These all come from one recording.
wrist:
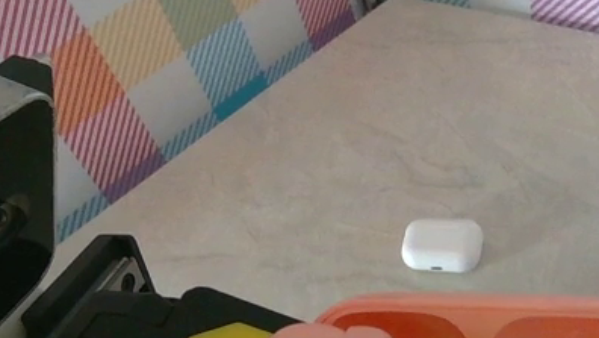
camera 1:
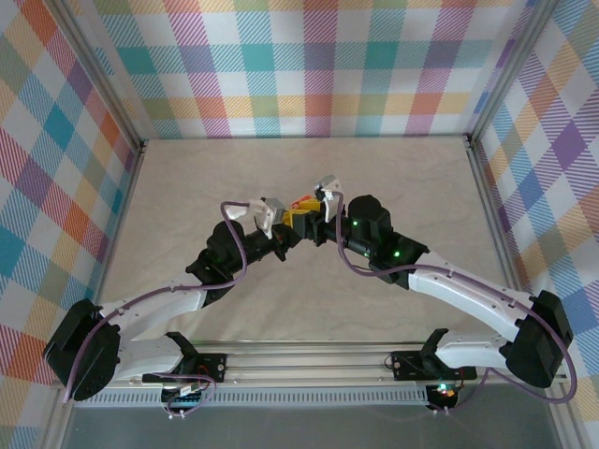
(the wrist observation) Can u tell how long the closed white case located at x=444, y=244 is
around 59 mm

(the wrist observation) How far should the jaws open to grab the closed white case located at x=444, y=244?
around 40 mm

